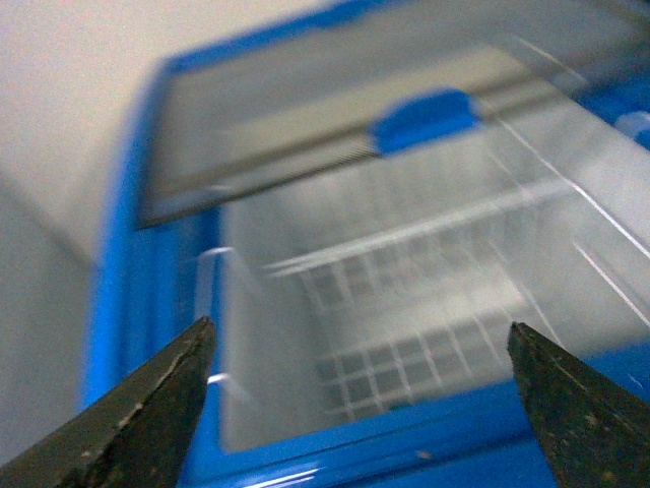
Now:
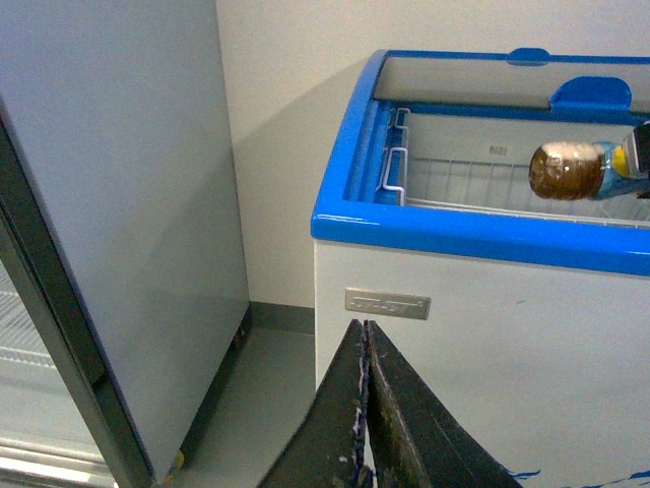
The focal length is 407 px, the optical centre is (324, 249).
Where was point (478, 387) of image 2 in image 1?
out of view
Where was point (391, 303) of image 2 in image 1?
out of view
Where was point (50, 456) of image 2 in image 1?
out of view
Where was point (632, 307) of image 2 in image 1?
out of view
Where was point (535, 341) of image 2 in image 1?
out of view
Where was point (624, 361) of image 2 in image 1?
out of view
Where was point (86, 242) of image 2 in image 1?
out of view
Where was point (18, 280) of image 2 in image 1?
out of view
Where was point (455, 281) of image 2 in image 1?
out of view
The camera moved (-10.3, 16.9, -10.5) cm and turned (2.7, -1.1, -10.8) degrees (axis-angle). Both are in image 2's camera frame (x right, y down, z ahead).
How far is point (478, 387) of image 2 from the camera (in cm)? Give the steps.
In image 1: out of view, so can't triangulate
Estimated depth ≈ 38.1 cm
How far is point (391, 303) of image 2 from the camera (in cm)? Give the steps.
In image 1: out of view, so can't triangulate
Estimated depth ≈ 34.5 cm
